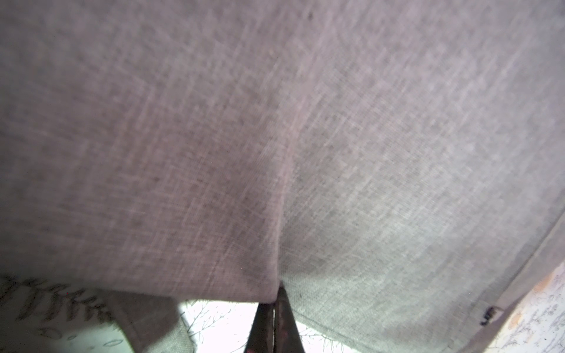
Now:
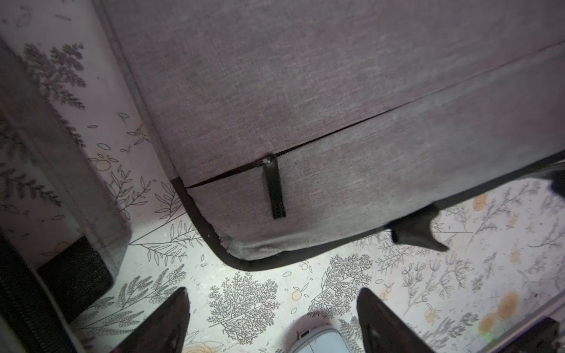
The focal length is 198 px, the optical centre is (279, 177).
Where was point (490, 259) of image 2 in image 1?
out of view
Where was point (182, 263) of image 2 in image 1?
out of view
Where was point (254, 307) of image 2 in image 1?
out of view
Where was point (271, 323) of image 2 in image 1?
out of view
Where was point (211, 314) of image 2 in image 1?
out of view
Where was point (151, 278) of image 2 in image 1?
out of view
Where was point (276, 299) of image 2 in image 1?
out of view
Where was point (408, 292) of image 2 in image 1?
out of view
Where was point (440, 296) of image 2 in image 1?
out of view
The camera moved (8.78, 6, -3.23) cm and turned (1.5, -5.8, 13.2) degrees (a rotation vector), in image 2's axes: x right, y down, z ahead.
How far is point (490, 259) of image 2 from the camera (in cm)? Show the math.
In image 1: out of view, so can't triangulate
Depth: about 23.7 cm
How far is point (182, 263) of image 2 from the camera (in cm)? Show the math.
In image 1: out of view, so can't triangulate
Depth: about 14.2 cm
